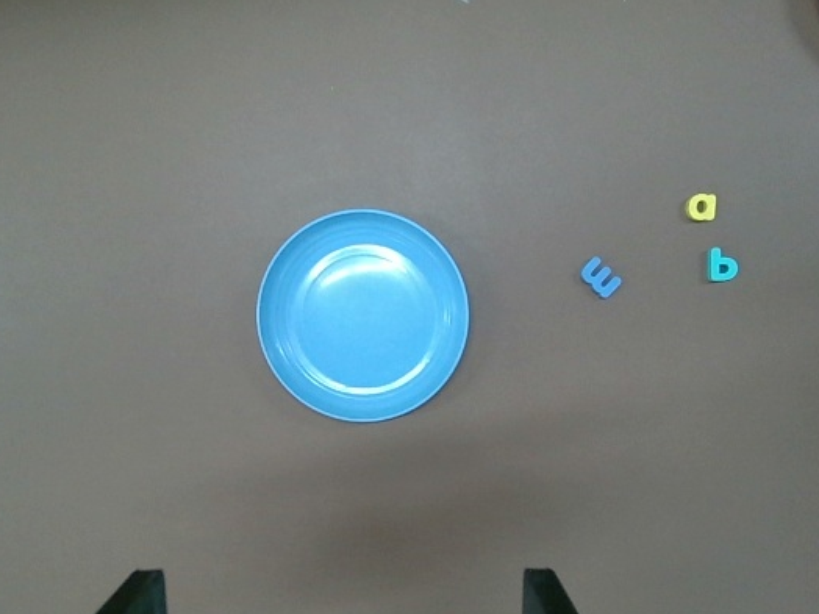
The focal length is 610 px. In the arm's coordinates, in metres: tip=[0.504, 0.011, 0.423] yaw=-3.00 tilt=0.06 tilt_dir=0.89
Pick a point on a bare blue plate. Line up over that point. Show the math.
Bare blue plate: pixel (364, 316)
Spot straight below the gripper: (392, 362)
Error right in the image: about -0.026 m
Error up in the image: about 0.045 m
Image right, in the arm's axes = (cos(yaw), sin(yaw)) = (cos(-3.00), sin(-3.00)) = (-0.990, -0.141)
Image up, in the arm's axes = (-sin(yaw), cos(yaw)) = (0.141, -0.990)
Move = error right * image right + error up * image up = -0.026 * (-0.990, -0.141) + 0.045 * (0.141, -0.990) = (0.032, -0.041) m
Goal = tip + move = (0.504, 0.011) + (0.032, -0.041) = (0.536, -0.030) m
Distance to move = sqrt(0.032^2 + (-0.041)^2) = 0.052 m
Lined up to begin with (within 0.02 m)? 0.052 >= 0.02, so no
